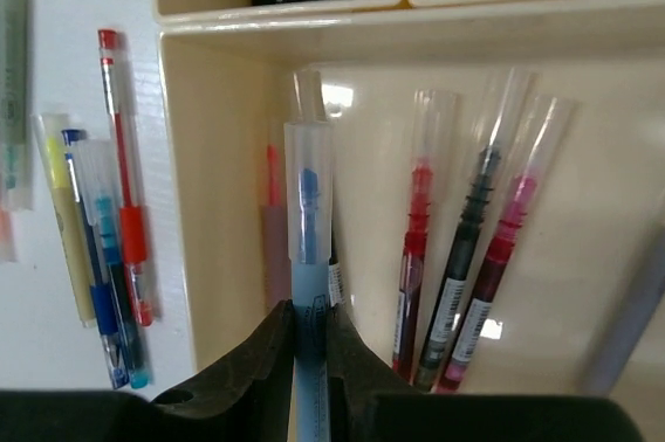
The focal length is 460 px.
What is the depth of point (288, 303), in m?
0.14
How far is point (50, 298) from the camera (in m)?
0.27
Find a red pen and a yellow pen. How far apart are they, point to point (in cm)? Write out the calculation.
Red pen: at (132, 221), depth: about 23.6 cm
Yellow pen: at (49, 123), depth: about 23.9 cm
Offset across the image: about 6.9 cm
Depth offset = 23.9 - 23.6 = 0.3 cm
Straight-line distance = sqrt(offset across the image^2 + depth offset^2) = sqrt(6.9^2 + 0.3^2) = 6.9 cm
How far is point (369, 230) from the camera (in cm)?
20.3
